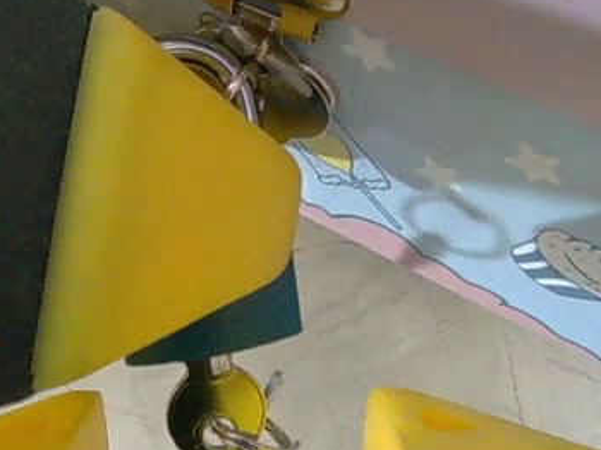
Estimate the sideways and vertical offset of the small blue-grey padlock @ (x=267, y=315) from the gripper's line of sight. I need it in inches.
0.2 inches right, 0.7 inches up
